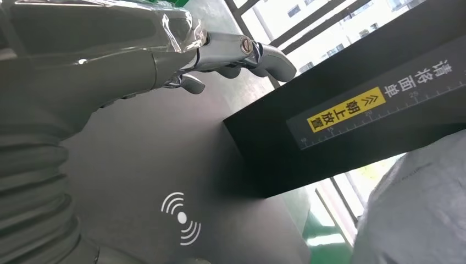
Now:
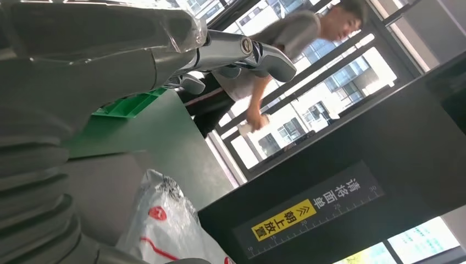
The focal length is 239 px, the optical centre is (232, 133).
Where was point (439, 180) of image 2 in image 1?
out of view
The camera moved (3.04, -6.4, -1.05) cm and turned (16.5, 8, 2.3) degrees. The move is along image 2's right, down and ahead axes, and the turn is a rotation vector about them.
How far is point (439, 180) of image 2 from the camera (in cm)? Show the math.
Match in image 1: out of view, so can't triangulate
Depth ≈ 26.9 cm
